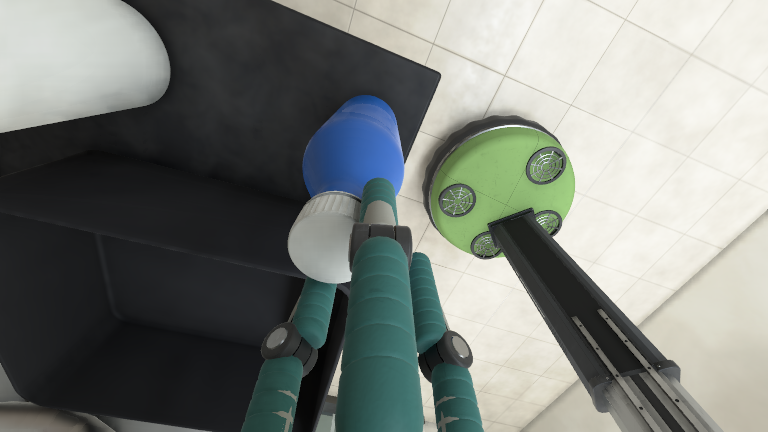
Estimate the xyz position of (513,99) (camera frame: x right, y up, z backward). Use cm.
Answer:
(50.8, 45.7, -114.1)

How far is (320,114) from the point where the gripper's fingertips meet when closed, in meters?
0.249

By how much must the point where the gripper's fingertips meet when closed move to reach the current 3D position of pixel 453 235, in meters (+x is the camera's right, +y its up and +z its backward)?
(0.282, -0.061, -1.030)

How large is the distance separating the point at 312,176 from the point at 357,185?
0.033m

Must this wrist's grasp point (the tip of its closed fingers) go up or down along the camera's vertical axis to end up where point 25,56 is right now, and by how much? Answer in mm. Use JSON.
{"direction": "up", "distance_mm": 116}

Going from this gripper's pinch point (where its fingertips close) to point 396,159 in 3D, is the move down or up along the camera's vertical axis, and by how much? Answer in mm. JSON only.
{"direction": "up", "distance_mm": 52}

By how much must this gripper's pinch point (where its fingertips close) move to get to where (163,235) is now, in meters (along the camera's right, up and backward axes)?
(-0.189, 0.000, -0.125)

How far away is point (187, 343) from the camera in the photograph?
0.473 m

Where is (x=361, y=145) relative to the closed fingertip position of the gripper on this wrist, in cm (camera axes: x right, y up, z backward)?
(-0.8, 5.6, -3.1)

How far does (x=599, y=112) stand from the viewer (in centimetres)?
116.2

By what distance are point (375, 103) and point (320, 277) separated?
18.9 cm

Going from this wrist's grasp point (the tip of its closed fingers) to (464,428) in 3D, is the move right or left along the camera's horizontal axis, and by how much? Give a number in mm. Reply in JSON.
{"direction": "right", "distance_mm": 27}

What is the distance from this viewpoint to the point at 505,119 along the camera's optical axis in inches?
41.71

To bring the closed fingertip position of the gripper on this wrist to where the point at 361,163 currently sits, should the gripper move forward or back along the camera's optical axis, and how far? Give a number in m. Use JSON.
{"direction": "forward", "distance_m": 0.022}

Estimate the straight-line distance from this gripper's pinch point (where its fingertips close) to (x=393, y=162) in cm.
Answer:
6.6

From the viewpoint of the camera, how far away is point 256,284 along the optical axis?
0.442 m

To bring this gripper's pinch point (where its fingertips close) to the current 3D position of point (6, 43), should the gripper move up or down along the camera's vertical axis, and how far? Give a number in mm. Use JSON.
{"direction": "up", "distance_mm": 118}

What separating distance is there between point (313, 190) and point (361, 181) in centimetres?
2.8

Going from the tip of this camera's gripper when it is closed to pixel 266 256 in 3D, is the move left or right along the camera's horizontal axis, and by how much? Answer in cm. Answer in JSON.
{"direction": "left", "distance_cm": 10.4}

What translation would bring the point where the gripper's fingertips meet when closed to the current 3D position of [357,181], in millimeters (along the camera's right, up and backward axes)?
(-9, 34, -13)
